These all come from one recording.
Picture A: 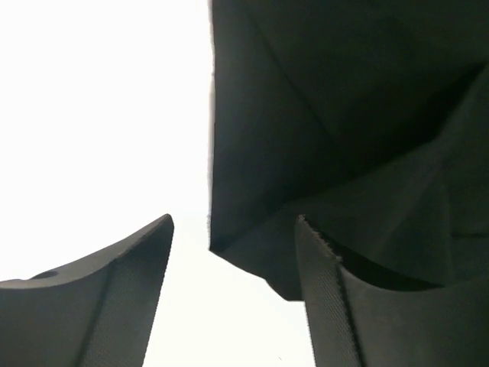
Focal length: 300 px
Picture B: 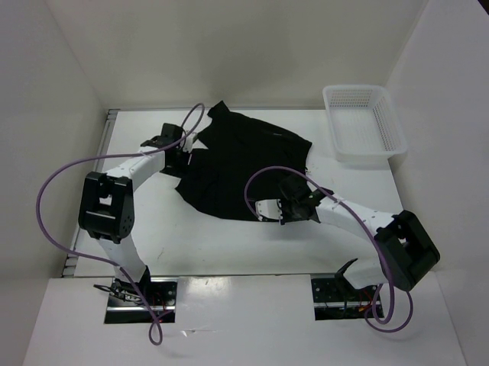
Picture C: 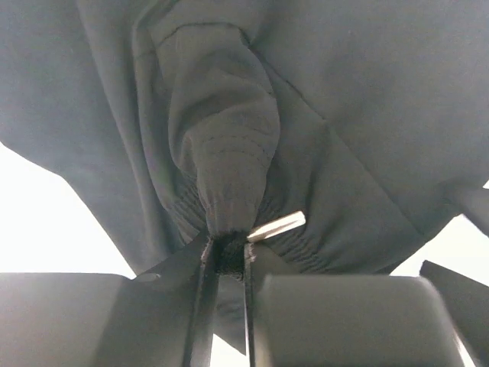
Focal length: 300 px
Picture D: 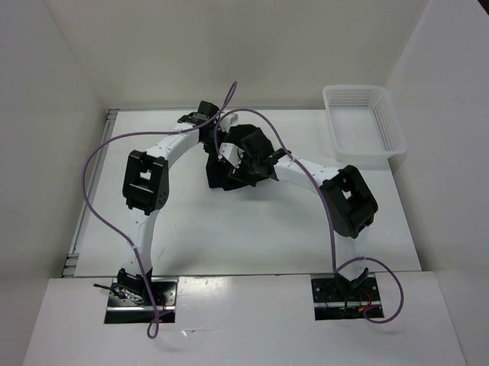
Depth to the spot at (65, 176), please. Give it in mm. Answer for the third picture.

Roughly 162 millimetres from the viewpoint.

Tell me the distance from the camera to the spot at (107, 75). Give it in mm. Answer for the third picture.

It's 144 millimetres away.

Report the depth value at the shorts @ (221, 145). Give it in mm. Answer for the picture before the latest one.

Roughly 132 millimetres from the viewpoint.

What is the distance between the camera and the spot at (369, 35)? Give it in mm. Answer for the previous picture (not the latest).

Roughly 142 millimetres from the viewpoint.

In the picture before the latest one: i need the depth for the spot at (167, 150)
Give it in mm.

Somewhere near 153 millimetres.

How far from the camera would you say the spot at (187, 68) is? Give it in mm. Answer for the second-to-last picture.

Looks like 137 millimetres.

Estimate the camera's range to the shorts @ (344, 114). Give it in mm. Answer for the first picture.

167 millimetres from the camera.

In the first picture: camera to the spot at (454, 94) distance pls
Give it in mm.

158 millimetres.

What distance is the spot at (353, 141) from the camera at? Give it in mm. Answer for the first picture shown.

173 millimetres from the camera.

